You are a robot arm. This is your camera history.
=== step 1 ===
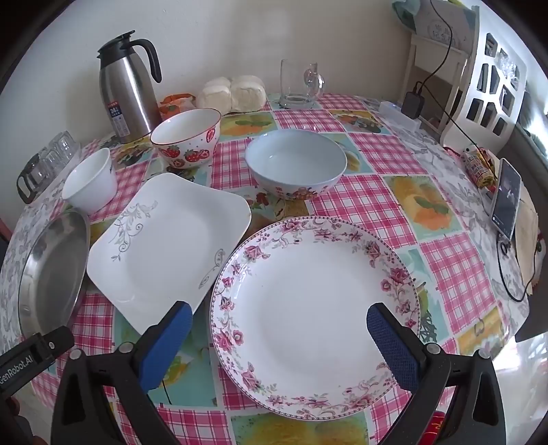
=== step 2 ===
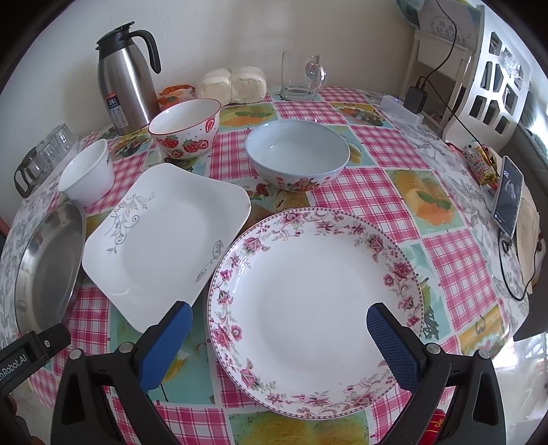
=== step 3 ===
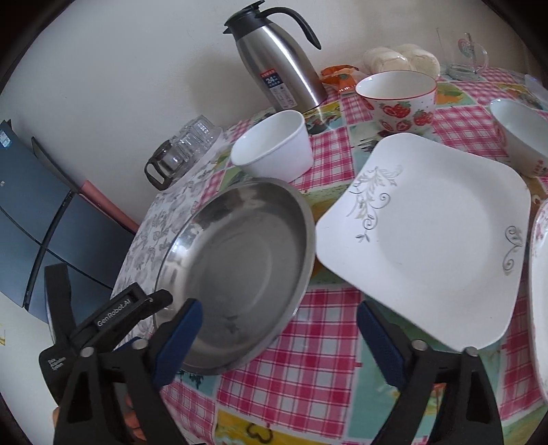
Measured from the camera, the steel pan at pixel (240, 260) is 242 mm away.
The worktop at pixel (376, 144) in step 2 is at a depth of 308 mm.
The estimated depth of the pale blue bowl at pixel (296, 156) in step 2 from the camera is 240 mm.
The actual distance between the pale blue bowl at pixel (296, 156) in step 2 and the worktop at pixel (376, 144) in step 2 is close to 177 mm.
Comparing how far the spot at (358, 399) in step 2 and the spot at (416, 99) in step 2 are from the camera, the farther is the spot at (416, 99) in step 2.
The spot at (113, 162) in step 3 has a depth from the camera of 806 mm.
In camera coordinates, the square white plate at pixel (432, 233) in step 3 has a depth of 137 mm.
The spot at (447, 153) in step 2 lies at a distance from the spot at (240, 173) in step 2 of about 455 mm.
